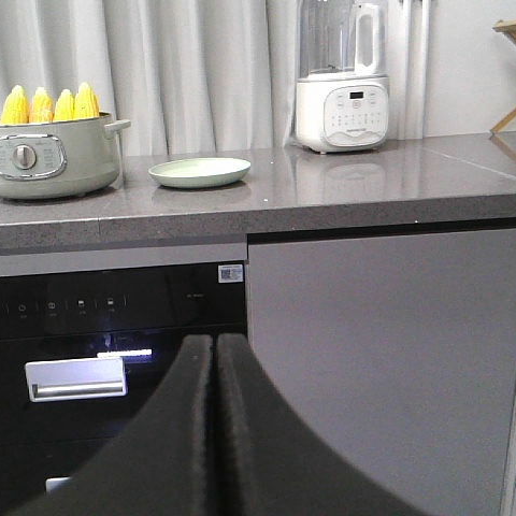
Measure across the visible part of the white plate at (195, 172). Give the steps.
Actual size ≈ 17.6 cm
Opposite edges: (151, 175), (247, 170)
Apparent size = √((247 − 151)² + (175 − 170)²) = 96 px
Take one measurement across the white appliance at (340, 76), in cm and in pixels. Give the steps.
Actual size ≈ 21.6 cm
Opposite edges: (300, 76), (387, 76)
Apparent size = 387 − 300 = 87 px
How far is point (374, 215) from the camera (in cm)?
81.8
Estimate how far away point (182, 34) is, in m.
1.330
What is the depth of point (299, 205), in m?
0.816
